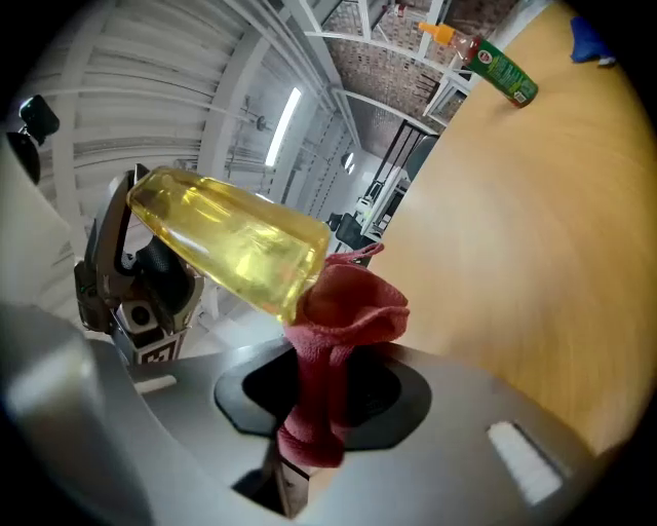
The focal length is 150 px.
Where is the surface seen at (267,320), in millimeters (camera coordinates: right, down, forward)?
(-1682, 1708, 4076)

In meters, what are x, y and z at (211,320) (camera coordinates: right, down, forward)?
(-2.778, 1.459, 3.114)

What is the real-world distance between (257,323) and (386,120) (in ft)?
20.14

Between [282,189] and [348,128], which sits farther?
[348,128]

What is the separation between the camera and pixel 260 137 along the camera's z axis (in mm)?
2170

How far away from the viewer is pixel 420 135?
94.72 inches

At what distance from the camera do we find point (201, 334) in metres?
2.89

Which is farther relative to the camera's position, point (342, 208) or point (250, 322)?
point (342, 208)

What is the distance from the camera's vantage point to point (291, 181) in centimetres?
352.4

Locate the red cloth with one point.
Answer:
[344, 334]

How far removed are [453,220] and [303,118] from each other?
3.63 metres

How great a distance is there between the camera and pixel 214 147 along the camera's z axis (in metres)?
1.31

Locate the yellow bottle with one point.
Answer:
[232,241]

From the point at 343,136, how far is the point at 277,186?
300.9cm

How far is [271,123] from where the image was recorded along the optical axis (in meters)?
2.15

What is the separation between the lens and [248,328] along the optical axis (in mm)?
3638

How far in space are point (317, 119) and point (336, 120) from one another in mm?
1019

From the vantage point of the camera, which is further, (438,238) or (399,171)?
(399,171)

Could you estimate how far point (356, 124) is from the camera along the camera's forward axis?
150.65 inches
